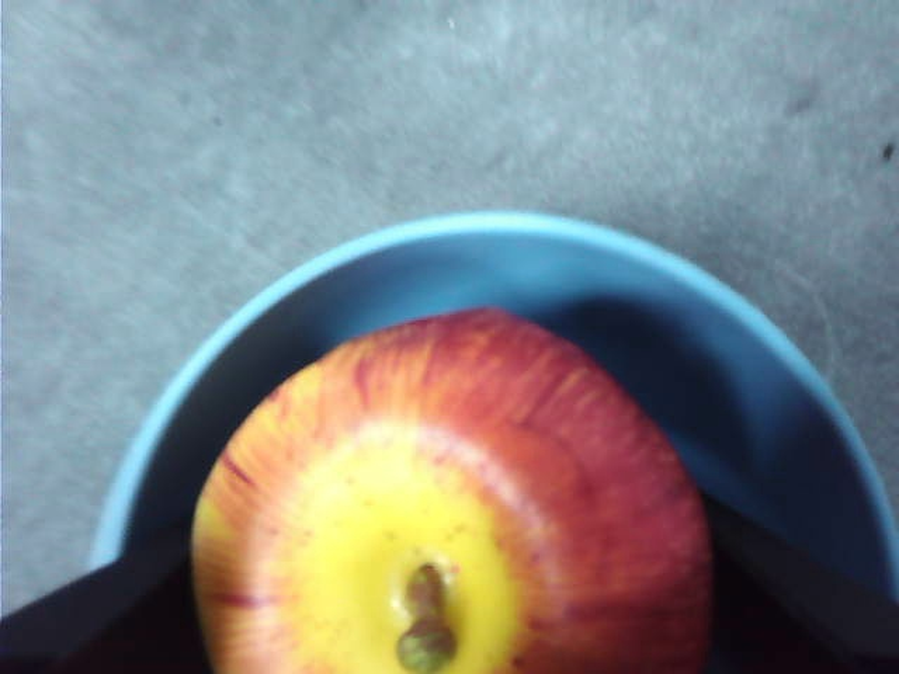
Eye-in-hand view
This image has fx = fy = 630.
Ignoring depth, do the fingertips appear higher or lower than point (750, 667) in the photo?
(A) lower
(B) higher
(B)
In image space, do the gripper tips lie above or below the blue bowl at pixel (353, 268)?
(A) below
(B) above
(A)
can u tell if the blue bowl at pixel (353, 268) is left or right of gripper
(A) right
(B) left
(B)
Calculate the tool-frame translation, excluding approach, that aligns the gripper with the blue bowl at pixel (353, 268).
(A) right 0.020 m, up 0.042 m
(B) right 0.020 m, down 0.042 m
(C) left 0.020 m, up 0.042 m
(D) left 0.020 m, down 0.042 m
(C)
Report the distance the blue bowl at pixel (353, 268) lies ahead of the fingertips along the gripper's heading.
0.005 m
